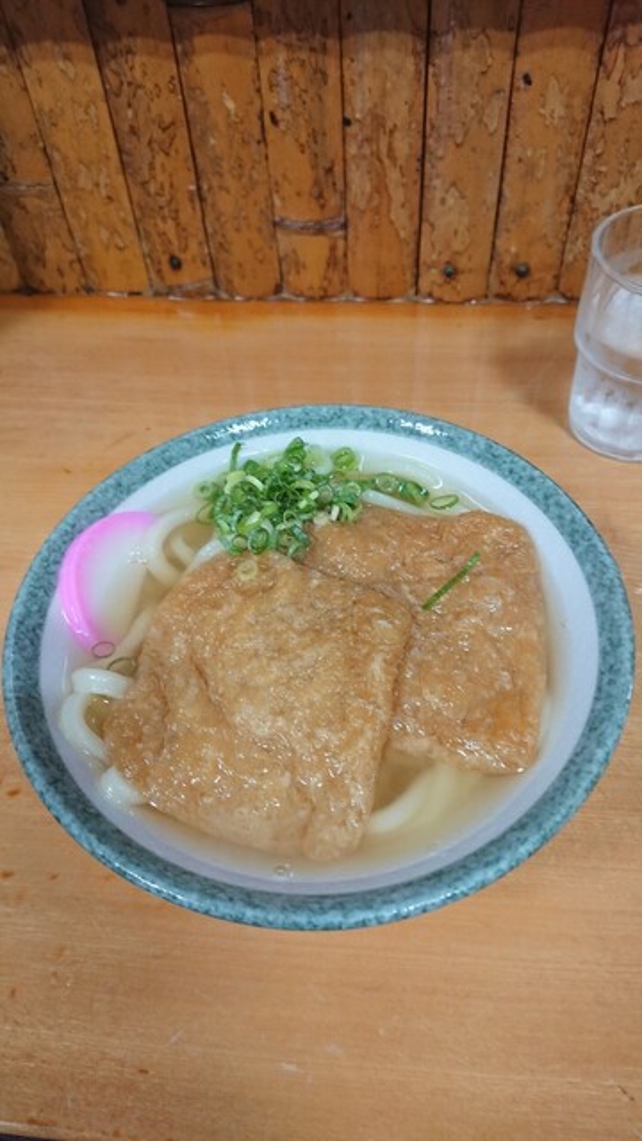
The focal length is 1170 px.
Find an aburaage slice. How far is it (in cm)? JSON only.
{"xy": [263, 705], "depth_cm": 37.3}
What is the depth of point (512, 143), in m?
0.516
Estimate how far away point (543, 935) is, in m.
0.355
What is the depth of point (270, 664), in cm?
38.0
